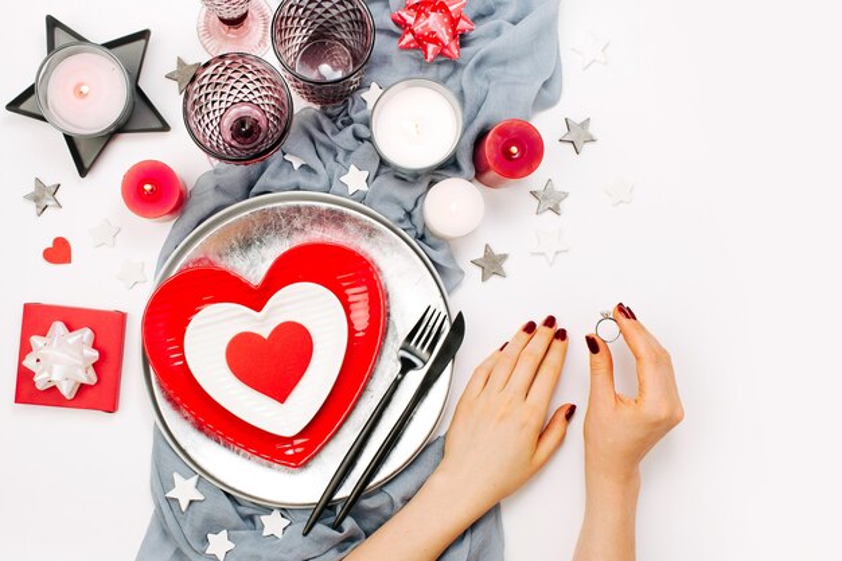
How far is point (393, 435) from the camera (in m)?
0.748
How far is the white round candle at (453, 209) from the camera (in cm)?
74.9
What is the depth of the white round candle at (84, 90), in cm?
75.6
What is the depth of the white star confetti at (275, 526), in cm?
75.3
